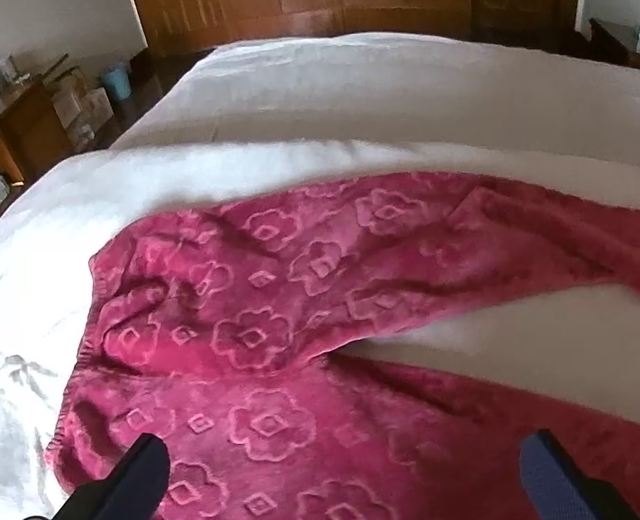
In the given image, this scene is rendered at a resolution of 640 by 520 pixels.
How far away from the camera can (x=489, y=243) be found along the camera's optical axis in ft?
1.633

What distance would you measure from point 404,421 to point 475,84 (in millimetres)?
1080

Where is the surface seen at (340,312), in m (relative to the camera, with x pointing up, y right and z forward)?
(-0.055, 0.022, 0.462)

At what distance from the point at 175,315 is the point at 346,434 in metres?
0.250

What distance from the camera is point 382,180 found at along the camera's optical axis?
1.917 feet

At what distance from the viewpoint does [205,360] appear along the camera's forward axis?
0.461 metres

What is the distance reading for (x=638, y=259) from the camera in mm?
457

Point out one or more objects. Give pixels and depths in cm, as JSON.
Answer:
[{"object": "white bed", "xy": [422, 97], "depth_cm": 111.1}]

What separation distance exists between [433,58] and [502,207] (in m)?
1.010

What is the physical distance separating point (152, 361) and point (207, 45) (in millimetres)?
3579

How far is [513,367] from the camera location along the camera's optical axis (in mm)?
424

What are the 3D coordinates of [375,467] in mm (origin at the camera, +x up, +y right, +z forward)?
(-191, 50, 373)

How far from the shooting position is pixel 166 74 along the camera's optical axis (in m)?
3.215

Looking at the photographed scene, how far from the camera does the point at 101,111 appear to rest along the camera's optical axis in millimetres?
2609

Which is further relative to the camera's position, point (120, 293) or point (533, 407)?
point (120, 293)

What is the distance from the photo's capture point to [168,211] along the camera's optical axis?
0.618 metres

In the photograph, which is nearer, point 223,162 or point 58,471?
point 58,471
